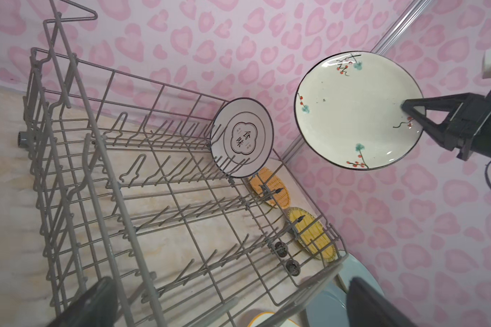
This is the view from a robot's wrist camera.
The dish rack @ [178, 207] sits 16.8 in from the gripper's fingertips.
